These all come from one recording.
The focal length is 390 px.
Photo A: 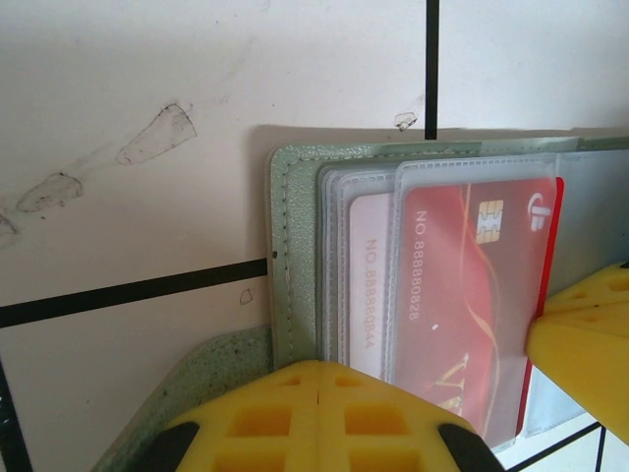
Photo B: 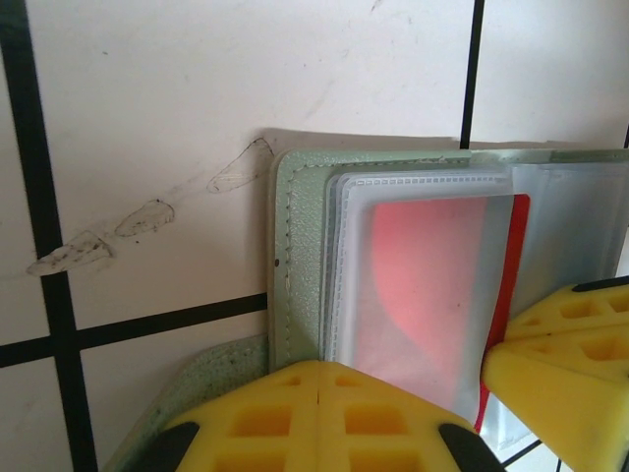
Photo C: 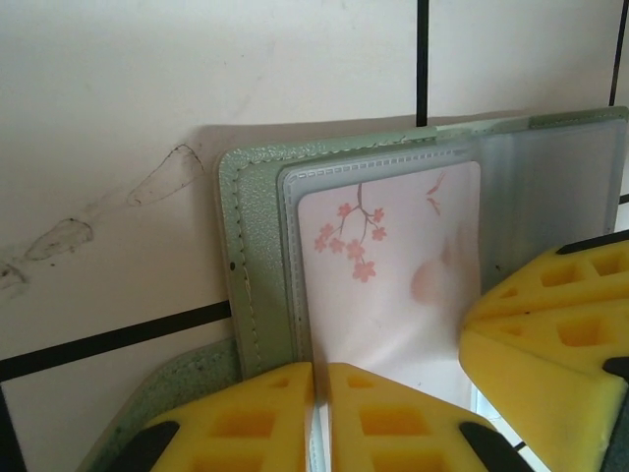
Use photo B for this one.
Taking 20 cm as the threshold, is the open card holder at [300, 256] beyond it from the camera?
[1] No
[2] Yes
1
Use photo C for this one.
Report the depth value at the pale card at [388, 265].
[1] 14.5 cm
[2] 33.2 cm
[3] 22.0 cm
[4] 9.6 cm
4
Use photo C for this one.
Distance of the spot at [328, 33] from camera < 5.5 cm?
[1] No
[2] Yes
1
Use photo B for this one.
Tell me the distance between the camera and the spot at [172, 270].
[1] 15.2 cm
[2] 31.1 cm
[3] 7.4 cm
3
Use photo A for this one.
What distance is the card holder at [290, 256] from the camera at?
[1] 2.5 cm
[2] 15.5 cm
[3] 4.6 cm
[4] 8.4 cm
4
